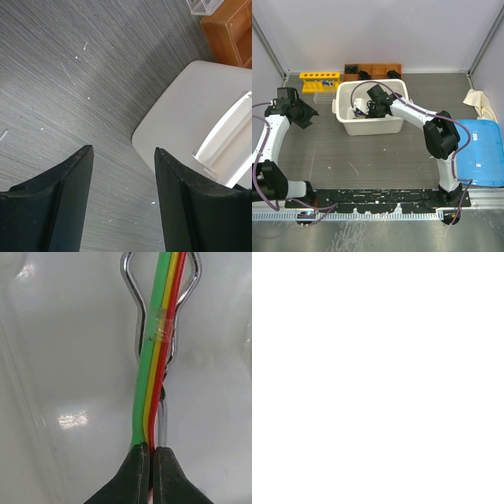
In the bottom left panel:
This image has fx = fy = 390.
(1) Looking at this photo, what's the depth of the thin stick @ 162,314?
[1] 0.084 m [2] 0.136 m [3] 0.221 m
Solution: 2
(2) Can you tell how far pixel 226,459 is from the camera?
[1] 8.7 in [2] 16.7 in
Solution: 1
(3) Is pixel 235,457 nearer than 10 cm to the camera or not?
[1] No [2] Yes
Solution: 1
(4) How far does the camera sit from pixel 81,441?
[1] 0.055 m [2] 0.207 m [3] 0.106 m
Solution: 2
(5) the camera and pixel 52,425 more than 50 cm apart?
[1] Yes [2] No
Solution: 2
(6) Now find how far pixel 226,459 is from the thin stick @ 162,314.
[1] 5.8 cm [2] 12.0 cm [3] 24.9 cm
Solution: 2
